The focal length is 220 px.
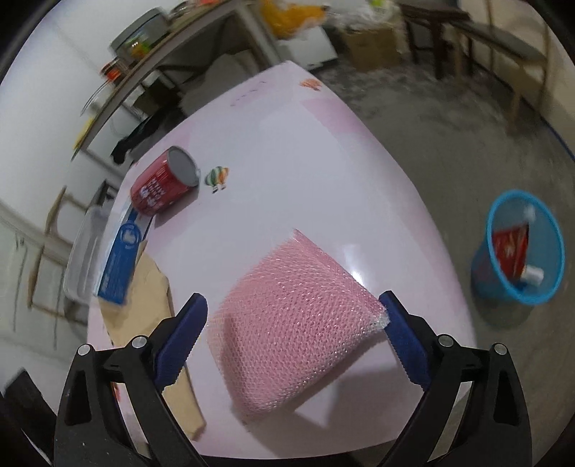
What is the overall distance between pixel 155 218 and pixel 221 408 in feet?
0.910

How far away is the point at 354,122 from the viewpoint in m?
0.209

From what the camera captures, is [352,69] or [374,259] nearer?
[374,259]

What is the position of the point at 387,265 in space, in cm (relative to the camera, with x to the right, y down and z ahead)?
(6.2, 1.7, 13.6)

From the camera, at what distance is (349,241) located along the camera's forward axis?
15.5cm

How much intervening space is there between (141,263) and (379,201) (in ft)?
0.993

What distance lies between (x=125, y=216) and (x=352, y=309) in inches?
12.05

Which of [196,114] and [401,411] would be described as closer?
[401,411]

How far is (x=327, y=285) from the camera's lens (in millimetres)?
116

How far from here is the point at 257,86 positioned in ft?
1.171

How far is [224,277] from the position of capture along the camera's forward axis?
18.8 cm

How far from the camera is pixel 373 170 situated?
17.2 cm

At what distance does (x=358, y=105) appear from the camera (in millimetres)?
910

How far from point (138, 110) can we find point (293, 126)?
194.0 centimetres

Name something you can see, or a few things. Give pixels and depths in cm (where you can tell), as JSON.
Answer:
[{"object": "blue bin", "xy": [521, 252]}, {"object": "pink bubble wrap", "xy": [291, 320], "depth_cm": 11.5}]

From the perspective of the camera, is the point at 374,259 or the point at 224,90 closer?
the point at 374,259

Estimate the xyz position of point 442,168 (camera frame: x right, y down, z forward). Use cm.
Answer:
(51.7, -24.4, 61.9)

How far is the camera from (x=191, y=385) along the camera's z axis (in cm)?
15.0
